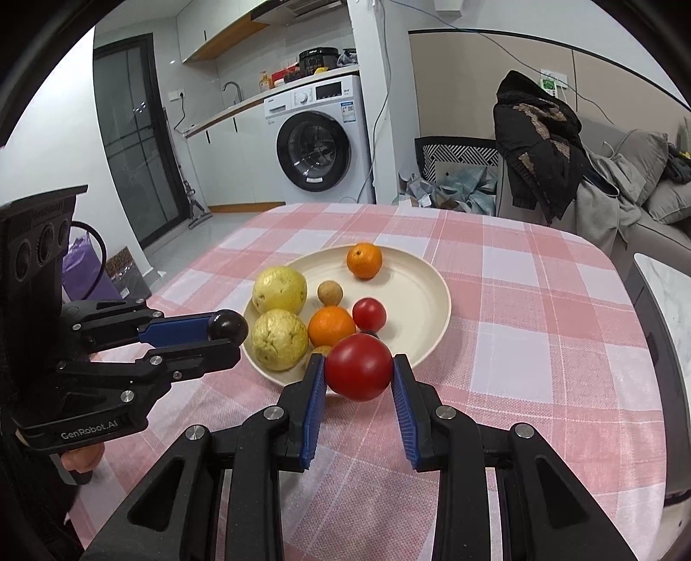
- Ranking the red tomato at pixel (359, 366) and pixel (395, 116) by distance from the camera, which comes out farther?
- Given the red tomato at pixel (359, 366) and pixel (395, 116), the farther one from the lens is pixel (395, 116).
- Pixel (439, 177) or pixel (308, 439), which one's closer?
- In the comparison between pixel (308, 439) and pixel (439, 177), the closer to the camera is pixel (308, 439).
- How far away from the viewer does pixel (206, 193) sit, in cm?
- The distance from the camera to pixel (206, 193) is 207cm.
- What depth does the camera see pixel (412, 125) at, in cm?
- By my estimate, pixel (412, 125) is 134cm from the camera.
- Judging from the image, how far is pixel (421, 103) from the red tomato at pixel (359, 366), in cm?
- The straight-line distance between pixel (421, 103) and the red tomato at pixel (359, 366) is 191cm.
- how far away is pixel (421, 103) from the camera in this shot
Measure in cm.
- By my estimate, pixel (421, 103) is 140cm from the camera.
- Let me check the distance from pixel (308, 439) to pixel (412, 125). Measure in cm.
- distance from pixel (308, 439) to pixel (412, 125) is roughly 171cm
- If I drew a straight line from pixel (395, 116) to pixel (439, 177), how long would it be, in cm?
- The direct distance between pixel (395, 116) and pixel (439, 177) works out to 61cm.
